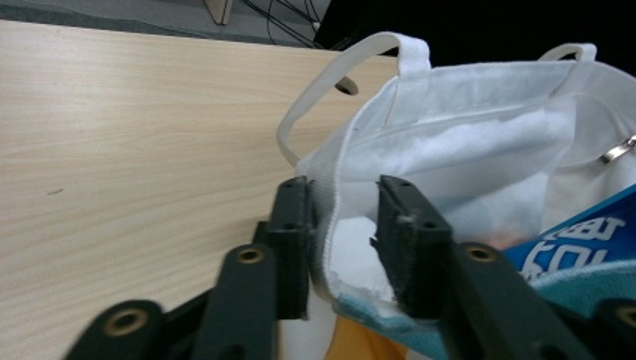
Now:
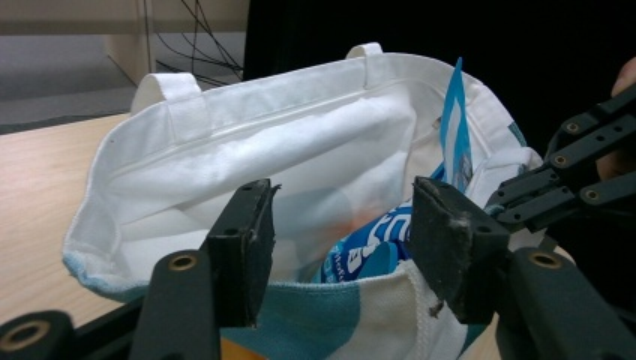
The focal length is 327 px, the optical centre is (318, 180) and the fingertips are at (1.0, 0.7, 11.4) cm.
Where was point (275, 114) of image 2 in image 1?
[470, 110]
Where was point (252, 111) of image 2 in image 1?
[456, 103]
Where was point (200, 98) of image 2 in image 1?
[427, 79]
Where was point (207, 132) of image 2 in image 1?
[413, 120]
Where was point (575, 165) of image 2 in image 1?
out of view
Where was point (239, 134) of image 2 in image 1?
[432, 126]
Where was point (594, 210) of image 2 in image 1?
out of view
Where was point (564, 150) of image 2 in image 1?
out of view
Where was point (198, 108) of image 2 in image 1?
[420, 92]
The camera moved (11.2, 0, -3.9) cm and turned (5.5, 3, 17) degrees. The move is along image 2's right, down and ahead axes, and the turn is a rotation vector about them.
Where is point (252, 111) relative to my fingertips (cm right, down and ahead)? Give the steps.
Same point in image 1: (456, 103)
Lens distortion: small
Corrected for the turn = (456, 103) rotated by (-5.5, -3, -17) degrees = (411, 103)
Shift in x = 411 - 252 = 159 px
Pixels from centre = 411 - 318 = 93 px
Depth = (focal length * move right - pixels from centre * move ahead) / shift = (327 * 11.2 - 93 * (-3.9)) / 159 = (3662.4 - (-362.7)) / 159 = 4025.1 / 159 = 25.3 cm
Right of the camera = (x - centre x) * depth / focal length = (252 - 318) * 25.3 / 327 = -5.1 cm
Down from the camera = (y - centre y) * depth / focal length = (111 - 180) * 25.3 / 327 = -5.3 cm
From the fingertips = (right, down, depth) - fingertips = (-5.1, -5.3, 25.3) - (1.0, 0.7, 11.4) = (-6.1, -6.0, 13.9) cm
Between the fingers? no
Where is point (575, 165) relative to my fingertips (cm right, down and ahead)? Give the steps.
Same point in image 1: out of view, so can't triangulate
Depth by eye ≈ 17.0 cm
Right of the camera = (x - centre x) * depth / focal length = (575 - 318) * 17.0 / 327 = 13.4 cm
Down from the camera = (y - centre y) * depth / focal length = (165 - 180) * 17.0 / 327 = -0.8 cm
From the fingertips = (right, down, depth) - fingertips = (13.4, -0.8, 17.0) - (1.0, 0.7, 11.4) = (12.4, -1.5, 5.6) cm
Between the fingers? no
